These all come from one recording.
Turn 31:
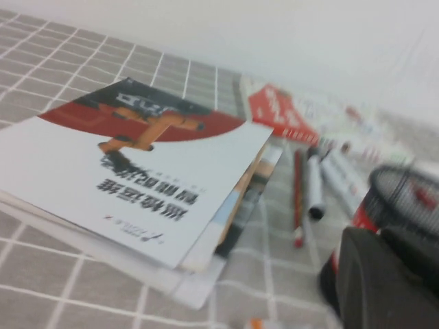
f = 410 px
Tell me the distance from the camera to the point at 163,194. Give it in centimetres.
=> 35.4
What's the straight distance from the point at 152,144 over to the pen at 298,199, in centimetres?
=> 16.4
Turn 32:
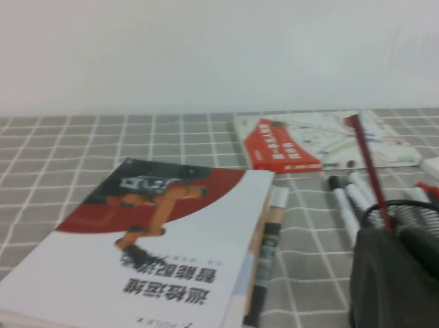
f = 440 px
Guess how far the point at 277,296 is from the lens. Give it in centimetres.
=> 41.1
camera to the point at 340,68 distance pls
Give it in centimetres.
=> 79.3
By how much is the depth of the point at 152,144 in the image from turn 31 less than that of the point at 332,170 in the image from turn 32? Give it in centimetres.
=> 19.3
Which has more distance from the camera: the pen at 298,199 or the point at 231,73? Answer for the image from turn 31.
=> point at 231,73
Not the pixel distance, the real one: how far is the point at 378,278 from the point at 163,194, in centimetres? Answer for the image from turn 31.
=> 27.9
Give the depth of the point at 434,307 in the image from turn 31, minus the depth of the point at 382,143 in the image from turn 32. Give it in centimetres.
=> -58.9
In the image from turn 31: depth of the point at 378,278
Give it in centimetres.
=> 8.7
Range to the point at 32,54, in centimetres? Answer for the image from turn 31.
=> 57.5
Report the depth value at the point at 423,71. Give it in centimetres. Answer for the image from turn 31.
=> 75.6
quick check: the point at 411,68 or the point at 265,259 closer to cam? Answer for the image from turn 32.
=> point at 265,259
